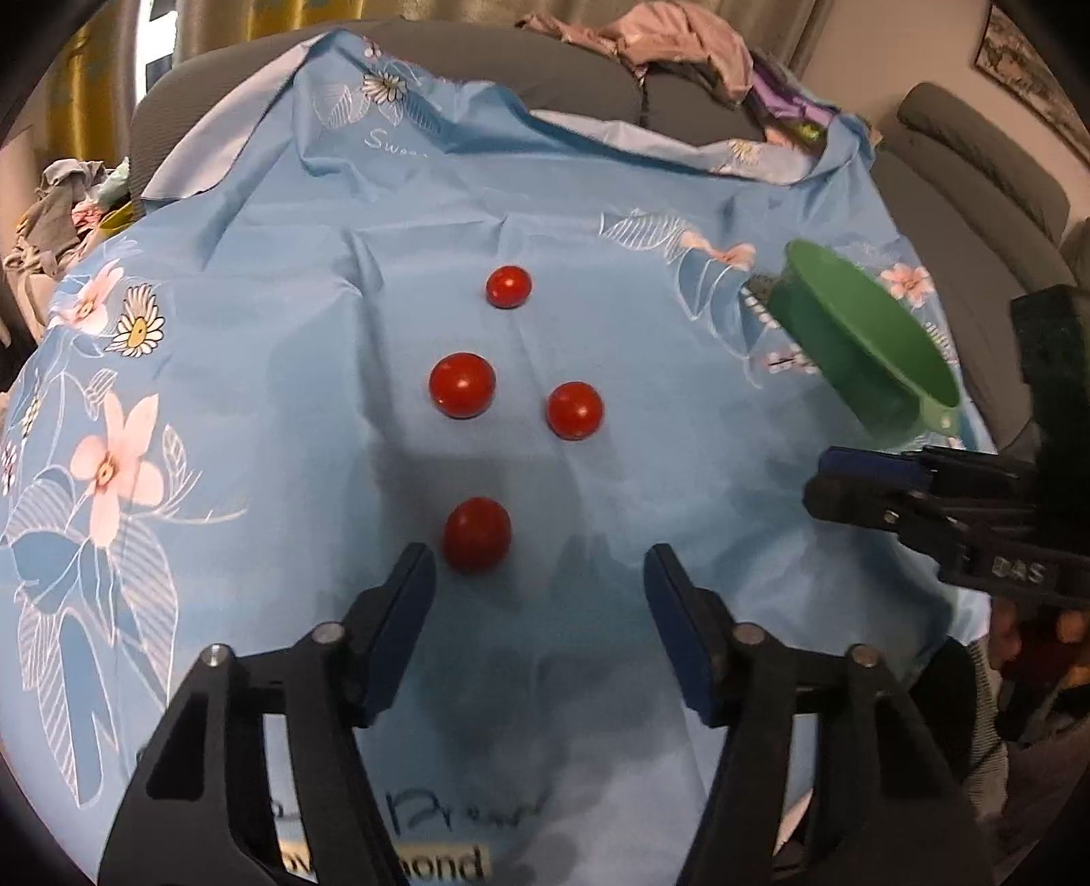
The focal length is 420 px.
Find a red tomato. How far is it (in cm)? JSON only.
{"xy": [463, 379], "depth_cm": 18.4}
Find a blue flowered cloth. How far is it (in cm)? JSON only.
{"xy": [229, 444], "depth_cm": 15.7}
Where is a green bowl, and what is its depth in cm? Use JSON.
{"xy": [864, 343], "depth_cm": 20.3}
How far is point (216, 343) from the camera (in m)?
0.181
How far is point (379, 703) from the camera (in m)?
0.067
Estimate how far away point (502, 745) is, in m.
0.111
